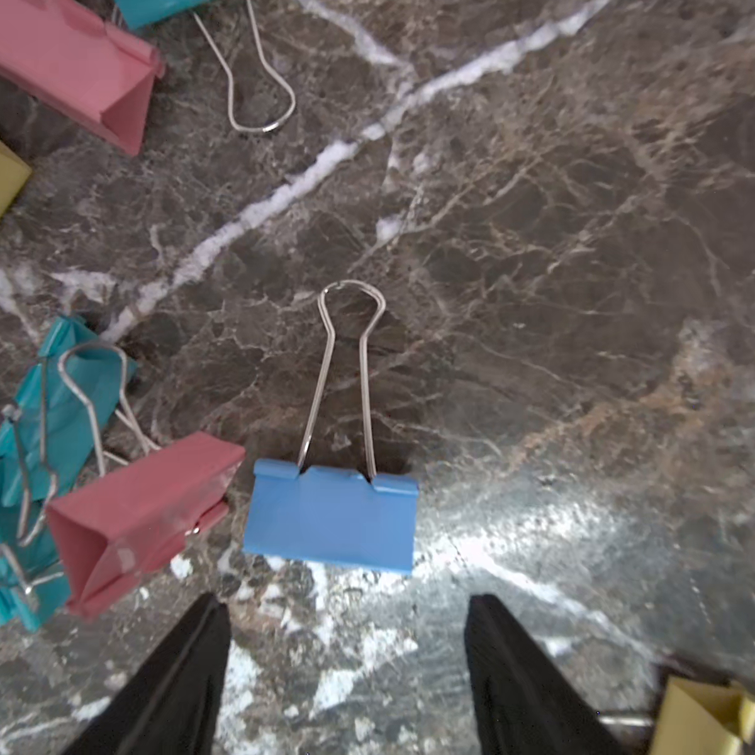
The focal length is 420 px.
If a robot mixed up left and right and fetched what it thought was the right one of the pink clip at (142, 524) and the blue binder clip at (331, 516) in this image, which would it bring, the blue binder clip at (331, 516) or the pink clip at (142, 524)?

The pink clip.

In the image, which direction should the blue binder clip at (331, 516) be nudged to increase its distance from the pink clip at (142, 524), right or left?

Right.

